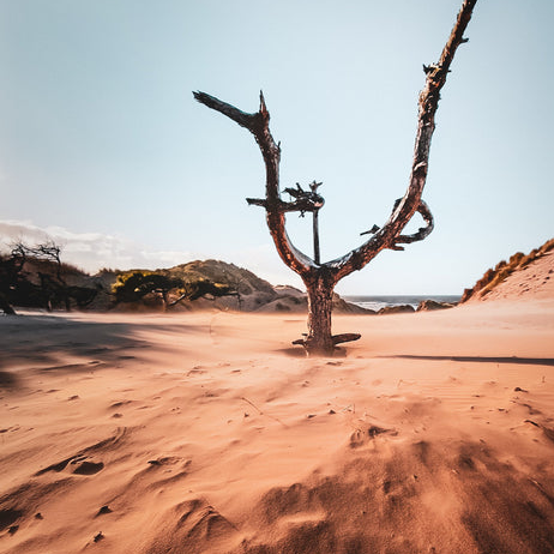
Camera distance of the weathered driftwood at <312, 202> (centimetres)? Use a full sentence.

The distance from the camera to the weathered driftwood at <312, 202> is 366.1 centimetres.

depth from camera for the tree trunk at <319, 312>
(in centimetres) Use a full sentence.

The camera is separated from the tree trunk at <319, 312> by 352.2 centimetres.

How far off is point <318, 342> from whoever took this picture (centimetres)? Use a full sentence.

Point <318, 342> sits 350.3 centimetres from the camera.

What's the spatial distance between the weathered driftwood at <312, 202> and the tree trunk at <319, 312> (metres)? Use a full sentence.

Taking depth into account, the weathered driftwood at <312, 202> and the tree trunk at <319, 312> are 1.008 metres apart.

